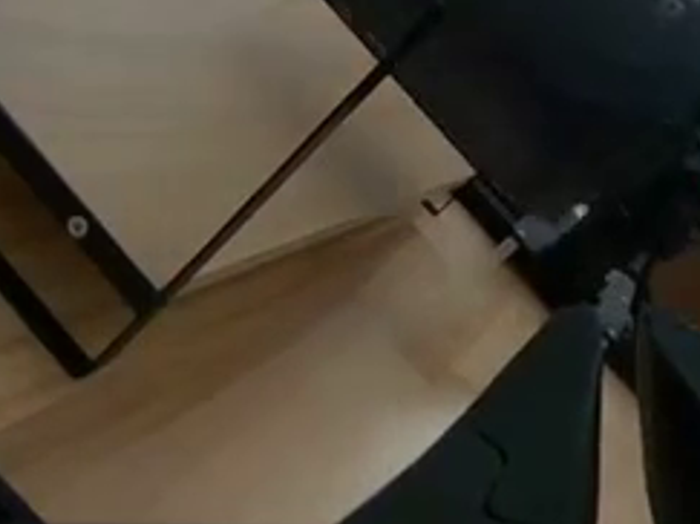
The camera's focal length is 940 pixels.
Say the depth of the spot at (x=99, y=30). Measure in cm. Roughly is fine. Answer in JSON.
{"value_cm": 45}
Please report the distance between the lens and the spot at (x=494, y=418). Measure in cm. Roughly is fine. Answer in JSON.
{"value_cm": 7}
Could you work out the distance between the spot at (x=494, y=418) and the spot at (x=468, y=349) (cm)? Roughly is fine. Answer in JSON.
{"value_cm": 55}
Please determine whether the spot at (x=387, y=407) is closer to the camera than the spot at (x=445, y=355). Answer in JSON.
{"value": true}
